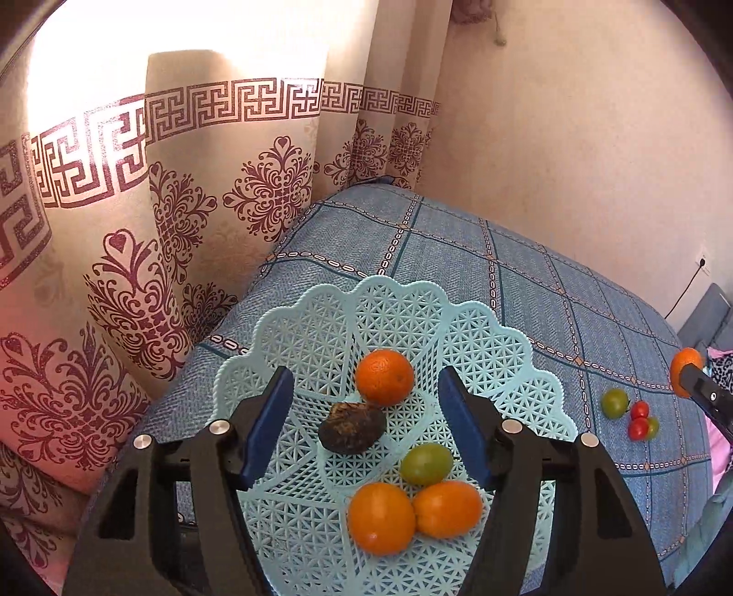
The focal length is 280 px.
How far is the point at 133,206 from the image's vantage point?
10.6 cm

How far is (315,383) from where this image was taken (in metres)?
0.180

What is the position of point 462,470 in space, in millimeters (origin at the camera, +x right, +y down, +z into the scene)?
(67, 115, 159)

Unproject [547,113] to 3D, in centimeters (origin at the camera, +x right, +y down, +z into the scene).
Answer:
(65.8, -66.8, 68.0)

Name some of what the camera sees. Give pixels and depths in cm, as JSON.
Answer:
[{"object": "patterned curtain", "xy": [183, 220], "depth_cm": 25.9}, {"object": "dark brown wrinkled fruit", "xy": [352, 427], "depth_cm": 14.6}, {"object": "orange", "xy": [384, 377], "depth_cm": 16.8}, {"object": "green fruit", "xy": [427, 464], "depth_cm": 13.6}, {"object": "pale turquoise lattice basket", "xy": [504, 357], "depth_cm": 18.9}]

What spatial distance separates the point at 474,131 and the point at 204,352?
3.495ft

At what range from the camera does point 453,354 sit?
20.5 cm

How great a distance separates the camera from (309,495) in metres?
0.131

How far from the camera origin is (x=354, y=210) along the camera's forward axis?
37.1cm

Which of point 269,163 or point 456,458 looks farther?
point 269,163

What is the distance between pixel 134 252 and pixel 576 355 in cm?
41.1

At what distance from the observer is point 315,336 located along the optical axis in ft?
0.603

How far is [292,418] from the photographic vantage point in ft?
0.522

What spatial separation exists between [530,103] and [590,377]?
3.170 ft

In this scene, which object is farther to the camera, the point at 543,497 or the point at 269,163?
the point at 269,163

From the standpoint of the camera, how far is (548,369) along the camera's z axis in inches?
9.27

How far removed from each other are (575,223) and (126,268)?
4.139 feet

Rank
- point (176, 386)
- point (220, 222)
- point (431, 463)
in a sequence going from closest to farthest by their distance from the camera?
point (431, 463) → point (176, 386) → point (220, 222)
